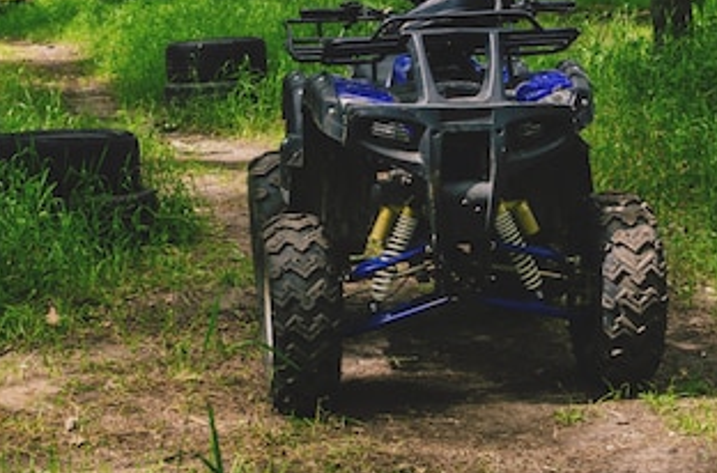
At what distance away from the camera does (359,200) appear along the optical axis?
5616mm

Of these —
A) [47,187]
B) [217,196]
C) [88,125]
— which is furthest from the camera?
[88,125]

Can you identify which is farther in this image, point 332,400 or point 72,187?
point 72,187

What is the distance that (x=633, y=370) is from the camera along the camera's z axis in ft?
16.8

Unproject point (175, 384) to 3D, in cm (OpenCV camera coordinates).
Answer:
(-69, 56, 540)

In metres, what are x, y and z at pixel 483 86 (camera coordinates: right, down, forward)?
(0.44, -0.54, 5.10)

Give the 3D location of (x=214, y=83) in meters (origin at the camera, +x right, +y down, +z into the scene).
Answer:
(-1.11, -1.18, 10.98)

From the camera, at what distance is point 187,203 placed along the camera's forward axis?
25.3ft

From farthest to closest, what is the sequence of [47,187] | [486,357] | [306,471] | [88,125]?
1. [88,125]
2. [47,187]
3. [486,357]
4. [306,471]

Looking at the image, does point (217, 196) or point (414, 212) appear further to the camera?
point (217, 196)

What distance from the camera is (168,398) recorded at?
5.25 meters

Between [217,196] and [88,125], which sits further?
[88,125]

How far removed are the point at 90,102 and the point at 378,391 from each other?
7.34m

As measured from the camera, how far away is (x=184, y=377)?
17.9 ft

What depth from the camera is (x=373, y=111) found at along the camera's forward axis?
16.1 feet

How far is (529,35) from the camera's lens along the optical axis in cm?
550

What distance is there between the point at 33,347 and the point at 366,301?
1584mm

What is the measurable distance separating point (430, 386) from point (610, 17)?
30.7 feet

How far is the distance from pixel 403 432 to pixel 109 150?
10.2ft

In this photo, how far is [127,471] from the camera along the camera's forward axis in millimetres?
4442

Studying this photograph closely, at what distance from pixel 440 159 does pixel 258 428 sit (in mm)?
1093

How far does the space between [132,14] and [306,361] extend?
10.9 m

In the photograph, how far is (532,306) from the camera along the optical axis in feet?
16.9
